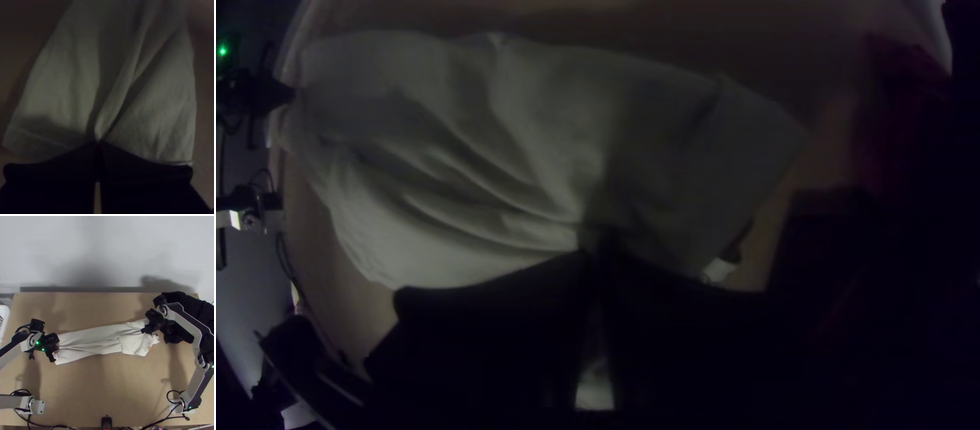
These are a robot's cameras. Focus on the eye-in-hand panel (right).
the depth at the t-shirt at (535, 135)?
roughly 0.122 metres

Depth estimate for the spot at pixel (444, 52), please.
roughly 0.125 metres

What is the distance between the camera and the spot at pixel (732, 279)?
roughly 0.109 metres

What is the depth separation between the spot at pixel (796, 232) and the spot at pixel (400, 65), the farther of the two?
roughly 0.021 metres

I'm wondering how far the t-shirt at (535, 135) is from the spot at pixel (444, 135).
roughly 0.054 metres

